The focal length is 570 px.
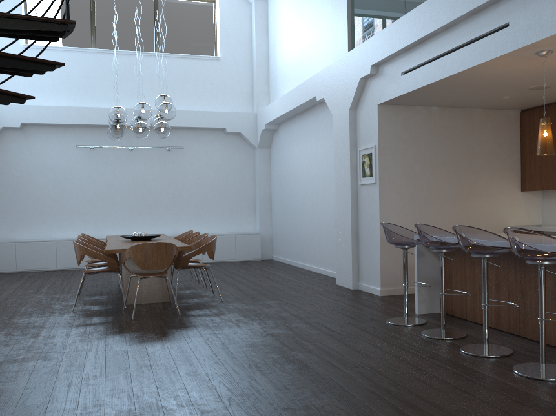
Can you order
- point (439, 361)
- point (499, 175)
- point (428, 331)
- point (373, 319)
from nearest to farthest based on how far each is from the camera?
point (439, 361), point (428, 331), point (373, 319), point (499, 175)

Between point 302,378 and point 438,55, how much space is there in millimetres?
3847

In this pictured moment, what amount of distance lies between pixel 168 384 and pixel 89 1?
36.1 feet

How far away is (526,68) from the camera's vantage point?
5.55m

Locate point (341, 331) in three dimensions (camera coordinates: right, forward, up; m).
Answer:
(0.61, 5.38, -1.17)

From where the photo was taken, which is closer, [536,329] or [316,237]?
[536,329]

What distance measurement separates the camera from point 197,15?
13.3 metres

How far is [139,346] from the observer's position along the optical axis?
498 centimetres

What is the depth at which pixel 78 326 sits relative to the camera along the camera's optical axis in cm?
596

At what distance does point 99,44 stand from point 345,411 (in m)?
11.4

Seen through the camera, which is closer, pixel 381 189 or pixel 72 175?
pixel 381 189

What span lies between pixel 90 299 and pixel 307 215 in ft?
14.6

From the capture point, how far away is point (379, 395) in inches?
139

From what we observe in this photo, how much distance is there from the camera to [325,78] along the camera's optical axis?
8.91m

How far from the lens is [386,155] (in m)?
7.47

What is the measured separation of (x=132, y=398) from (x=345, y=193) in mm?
5200

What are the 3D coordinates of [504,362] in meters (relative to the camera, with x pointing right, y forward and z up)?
(1.68, 4.18, -1.15)

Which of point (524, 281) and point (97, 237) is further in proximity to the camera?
point (97, 237)

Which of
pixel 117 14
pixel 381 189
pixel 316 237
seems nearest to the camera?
pixel 381 189

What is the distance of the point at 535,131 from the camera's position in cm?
778

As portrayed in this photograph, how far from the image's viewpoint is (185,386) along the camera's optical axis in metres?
3.82

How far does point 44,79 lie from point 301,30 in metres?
5.48

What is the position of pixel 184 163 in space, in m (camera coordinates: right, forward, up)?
(-2.09, 12.90, 0.99)
